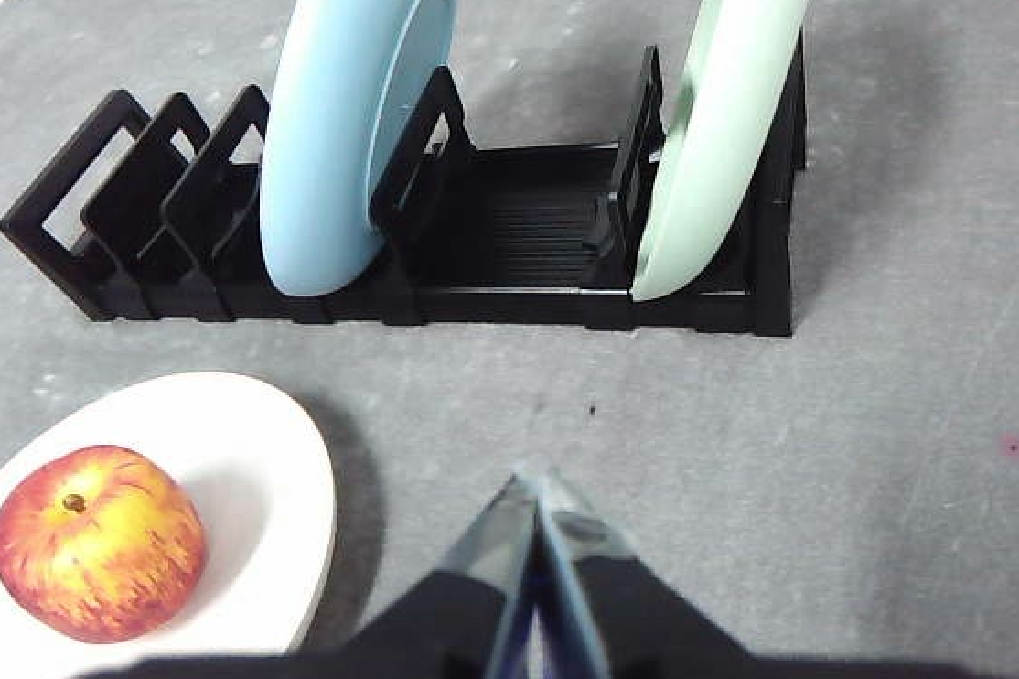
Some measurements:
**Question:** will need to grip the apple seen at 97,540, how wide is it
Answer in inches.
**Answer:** I'd put it at 3.0 in.

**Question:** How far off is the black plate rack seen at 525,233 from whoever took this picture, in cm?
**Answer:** 43.5 cm or so.

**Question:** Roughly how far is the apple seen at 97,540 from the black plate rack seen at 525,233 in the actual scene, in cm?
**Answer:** That's roughly 24.1 cm.

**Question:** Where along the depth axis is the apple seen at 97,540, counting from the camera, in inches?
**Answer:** I'd estimate 12.1 in.

